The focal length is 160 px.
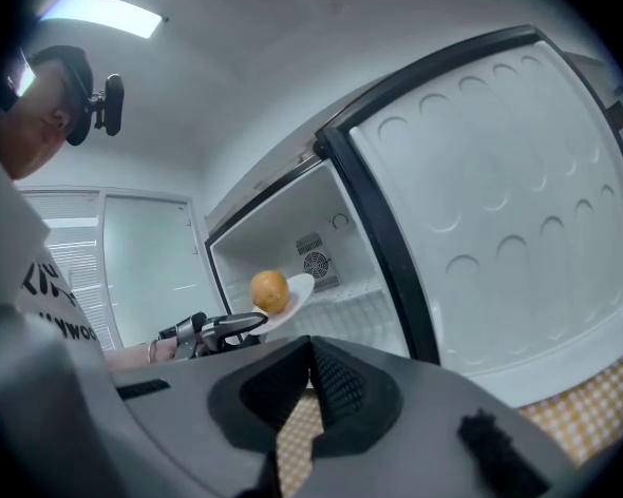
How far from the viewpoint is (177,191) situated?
4.399ft

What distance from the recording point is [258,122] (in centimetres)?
121.0

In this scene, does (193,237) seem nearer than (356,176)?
No

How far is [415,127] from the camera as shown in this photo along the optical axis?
5.45 inches

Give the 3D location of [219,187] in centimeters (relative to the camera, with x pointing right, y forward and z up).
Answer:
(-95.9, 147.6, 65.0)

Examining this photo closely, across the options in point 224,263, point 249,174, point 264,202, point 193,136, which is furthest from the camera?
point 193,136

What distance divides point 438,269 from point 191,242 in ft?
6.021

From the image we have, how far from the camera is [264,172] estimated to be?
1373 mm

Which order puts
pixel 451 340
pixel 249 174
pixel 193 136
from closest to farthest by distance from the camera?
pixel 451 340, pixel 249 174, pixel 193 136

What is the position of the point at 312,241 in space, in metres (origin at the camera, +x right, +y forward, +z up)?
(0.002, 0.494, 0.025)

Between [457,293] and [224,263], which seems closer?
[457,293]

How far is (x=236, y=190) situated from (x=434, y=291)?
65.74 inches

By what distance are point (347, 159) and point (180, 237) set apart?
1732 mm

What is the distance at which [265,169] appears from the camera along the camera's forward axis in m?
1.348

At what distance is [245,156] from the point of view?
129.1 centimetres

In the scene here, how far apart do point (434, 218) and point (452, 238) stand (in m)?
0.029

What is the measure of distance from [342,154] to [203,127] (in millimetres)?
2306

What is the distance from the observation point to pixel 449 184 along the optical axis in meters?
0.132

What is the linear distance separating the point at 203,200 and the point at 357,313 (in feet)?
6.379

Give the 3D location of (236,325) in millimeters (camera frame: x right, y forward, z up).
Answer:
(-112, 209, -113)

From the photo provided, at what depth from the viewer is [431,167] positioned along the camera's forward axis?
0.456 ft

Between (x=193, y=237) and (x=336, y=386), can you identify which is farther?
(x=193, y=237)

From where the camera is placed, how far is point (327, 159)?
0.246 metres
